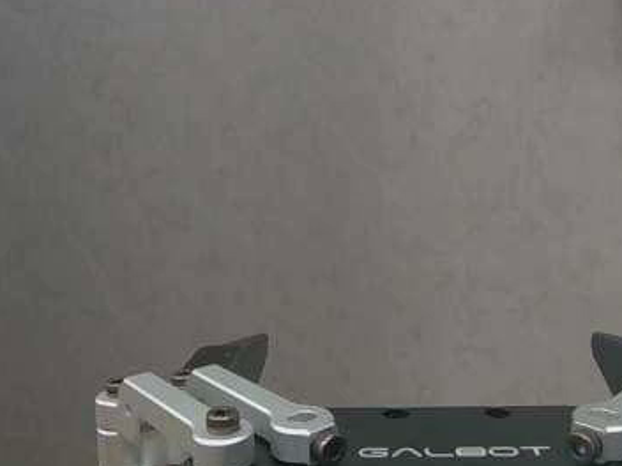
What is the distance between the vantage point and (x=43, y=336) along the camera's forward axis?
7.3 cm

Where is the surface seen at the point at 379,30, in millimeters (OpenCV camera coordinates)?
(5, -16, 52)

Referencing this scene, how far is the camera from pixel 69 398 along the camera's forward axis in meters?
0.075

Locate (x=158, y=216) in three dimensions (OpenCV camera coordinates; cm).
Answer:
(-1.3, -0.2, 6.4)

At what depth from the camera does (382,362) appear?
2.27 inches

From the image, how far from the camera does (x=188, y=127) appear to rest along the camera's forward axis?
0.199ft

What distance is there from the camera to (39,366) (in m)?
0.074

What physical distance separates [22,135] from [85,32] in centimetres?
1.2

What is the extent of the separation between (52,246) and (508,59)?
1.83 inches

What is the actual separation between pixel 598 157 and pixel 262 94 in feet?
0.089

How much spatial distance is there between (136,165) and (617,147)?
41 mm

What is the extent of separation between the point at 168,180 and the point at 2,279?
0.023 meters

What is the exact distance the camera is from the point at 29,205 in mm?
70

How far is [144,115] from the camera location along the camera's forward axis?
0.204 ft

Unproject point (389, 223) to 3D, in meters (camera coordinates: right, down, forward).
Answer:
(0.006, -0.001, 0.055)

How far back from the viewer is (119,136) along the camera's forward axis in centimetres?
6.4

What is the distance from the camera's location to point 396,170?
5.4cm
